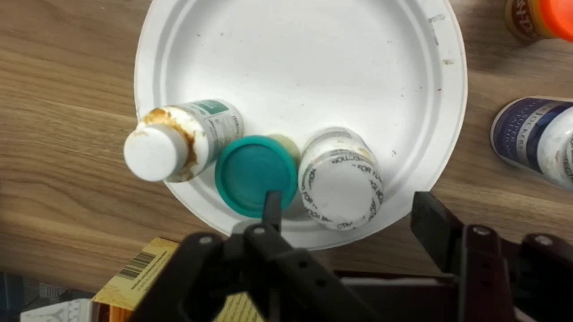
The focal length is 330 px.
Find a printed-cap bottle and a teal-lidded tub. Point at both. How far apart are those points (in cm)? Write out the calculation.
Printed-cap bottle: at (340, 183), depth ~ 15.9 cm
Teal-lidded tub: at (253, 172), depth ~ 20.2 cm
Difference across the image ~ 4.7 cm
Depth difference = 20.2 - 15.9 = 4.3 cm
Straight-line distance = sqrt(difference across the image**2 + depth difference**2) = sqrt(4.7**2 + 4.3**2) = 6.4 cm
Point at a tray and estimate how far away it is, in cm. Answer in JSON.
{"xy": [295, 58], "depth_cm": 22.8}
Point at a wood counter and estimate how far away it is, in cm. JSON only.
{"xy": [71, 188], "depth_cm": 27.8}
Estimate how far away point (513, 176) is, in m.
0.230
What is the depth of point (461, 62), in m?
0.196
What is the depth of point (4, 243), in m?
0.301
